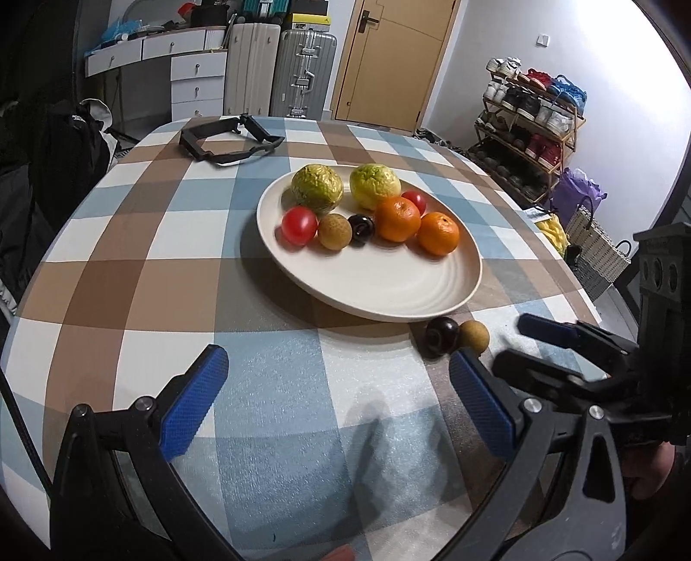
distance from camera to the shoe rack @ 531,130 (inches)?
45.7
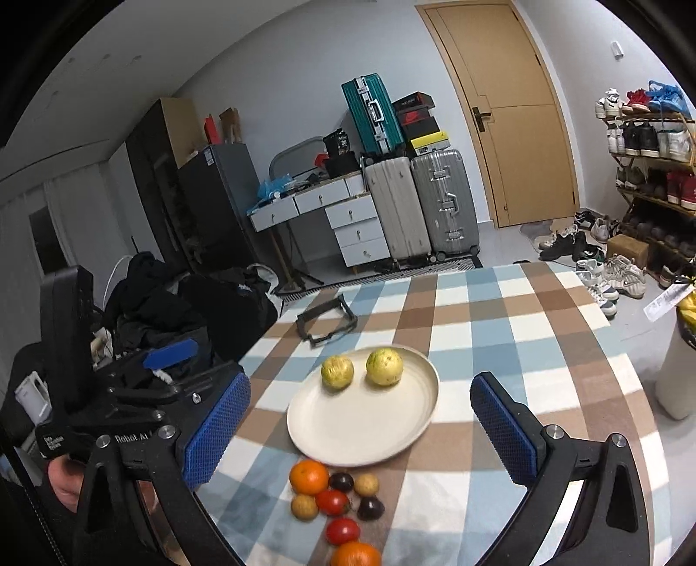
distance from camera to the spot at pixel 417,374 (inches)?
13.4
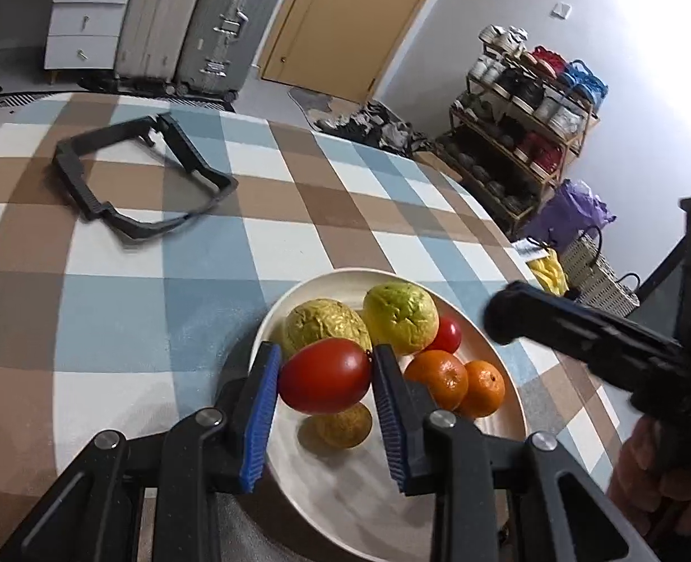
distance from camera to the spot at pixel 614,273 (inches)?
47.2
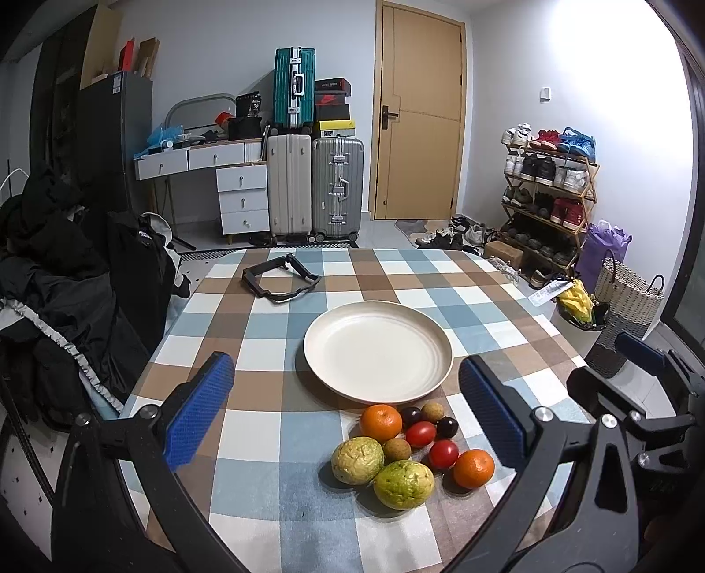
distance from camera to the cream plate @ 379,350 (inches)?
14.4
